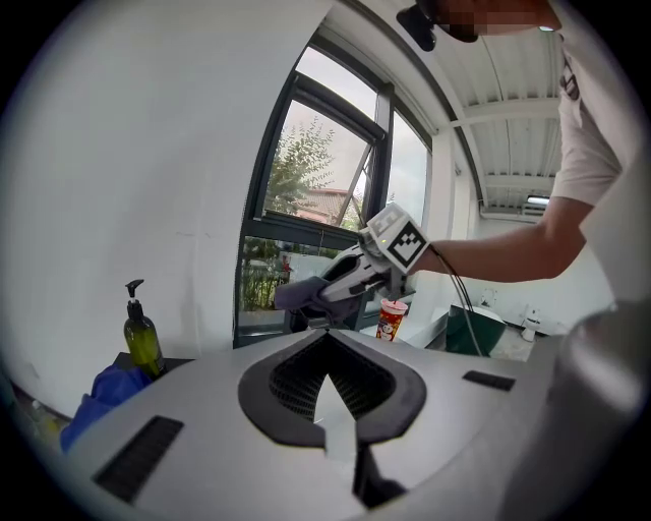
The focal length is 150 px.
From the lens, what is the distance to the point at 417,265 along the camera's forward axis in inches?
10.13

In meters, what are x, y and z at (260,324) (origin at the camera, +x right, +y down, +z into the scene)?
(-0.397, 0.413, 0.848)

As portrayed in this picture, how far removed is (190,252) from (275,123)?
0.660 metres

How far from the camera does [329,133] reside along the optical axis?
0.791 m

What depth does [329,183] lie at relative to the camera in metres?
0.849

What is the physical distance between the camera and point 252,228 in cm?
60.8

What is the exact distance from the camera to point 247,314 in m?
0.799

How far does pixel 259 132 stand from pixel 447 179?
1715mm

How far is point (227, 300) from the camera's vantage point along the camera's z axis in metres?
0.356

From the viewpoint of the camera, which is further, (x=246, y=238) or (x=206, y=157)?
(x=246, y=238)

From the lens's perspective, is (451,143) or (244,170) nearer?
(244,170)

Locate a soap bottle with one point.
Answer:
(143, 344)

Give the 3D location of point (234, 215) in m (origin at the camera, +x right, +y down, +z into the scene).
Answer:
(-0.227, -0.102, 0.340)

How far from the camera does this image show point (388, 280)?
0.232 m

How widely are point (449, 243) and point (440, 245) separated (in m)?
0.016

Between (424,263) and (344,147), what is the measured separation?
37.13 inches

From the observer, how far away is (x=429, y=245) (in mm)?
242

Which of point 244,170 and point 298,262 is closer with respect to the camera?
point 244,170
